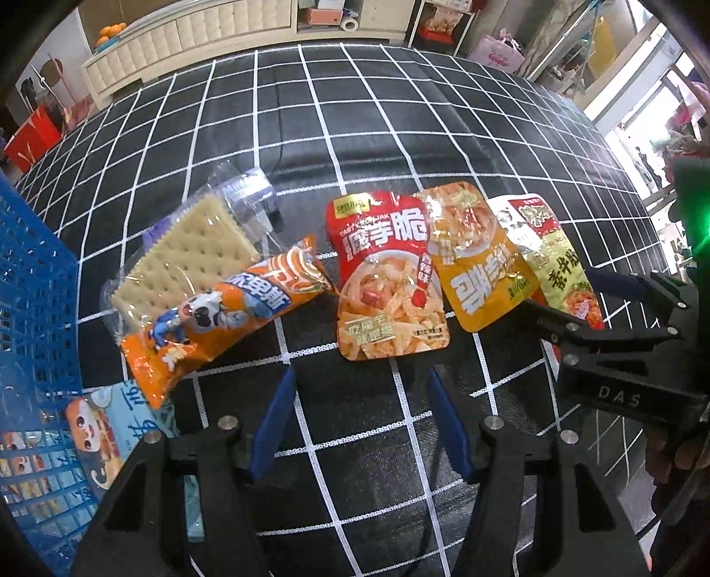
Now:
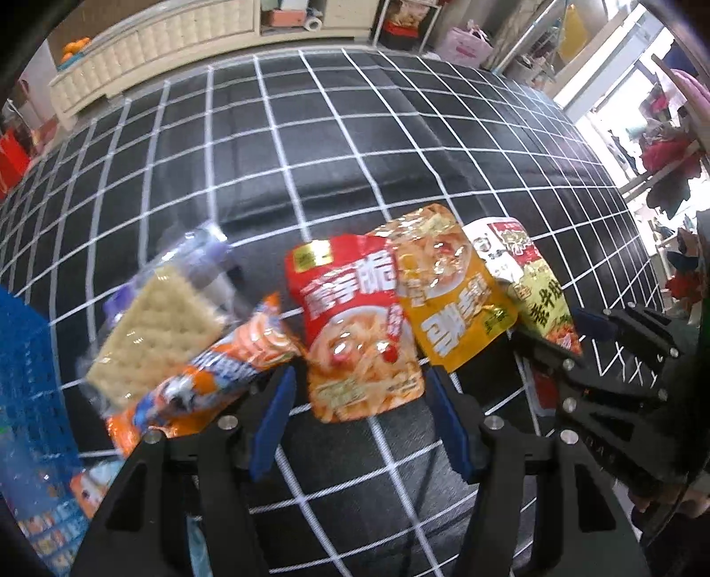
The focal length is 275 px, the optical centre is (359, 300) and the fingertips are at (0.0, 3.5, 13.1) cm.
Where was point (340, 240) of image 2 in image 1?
[377, 194]
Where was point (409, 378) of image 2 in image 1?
[435, 327]
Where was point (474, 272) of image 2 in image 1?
[499, 243]
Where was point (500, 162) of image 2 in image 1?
[525, 154]
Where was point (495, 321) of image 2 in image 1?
[518, 289]
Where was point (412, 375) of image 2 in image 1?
[439, 325]
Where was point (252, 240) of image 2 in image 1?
[292, 192]
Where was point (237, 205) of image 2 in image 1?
[279, 163]
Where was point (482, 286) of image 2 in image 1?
[506, 255]
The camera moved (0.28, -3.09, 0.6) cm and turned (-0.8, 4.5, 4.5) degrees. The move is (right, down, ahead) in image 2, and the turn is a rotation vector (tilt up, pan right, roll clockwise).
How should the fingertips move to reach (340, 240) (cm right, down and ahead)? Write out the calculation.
In image 1: (377, 194)
Lens distortion: too large to triangulate
Estimated depth: about 14.4 cm
Right of the camera = (x - centre x) * depth / focal length = (340 - 359) * 14.4 / 275 = -1.0 cm
Down from the camera = (y - centre y) * depth / focal length = (240 - 300) * 14.4 / 275 = -3.1 cm
From the fingertips = (right, down, depth) - fingertips = (-1.0, -3.1, 14.4) - (0.0, 3.5, 13.1) = (-1.0, -6.6, 1.3) cm
Between the fingers? no
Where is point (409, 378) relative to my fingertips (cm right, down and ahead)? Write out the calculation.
In image 1: (435, 327)
Lens distortion: small
Corrected for the turn = (435, 327) rotated by (0.8, -4.5, -4.5) degrees = (414, 318)
Parallax in y = 318 - 378 = -60 px
Pixels from centre = 318 - 300 = 18 px
Depth = (focal length * move down - pixels from centre * move ahead) / parallax = (275 * (-3.09) - 18 * 0.6) / (-60) = (-849.75 - 10.8) / (-60) = -860.55 / (-60) = 14.3 cm
Right of the camera: about 2.7 cm
Down from the camera: about 4.2 cm
From the fingertips = (right, down, depth) - fingertips = (2.7, 4.2, 14.3) - (0.0, 3.5, 13.1) = (2.7, 0.7, 1.2) cm
Between the fingers? maybe
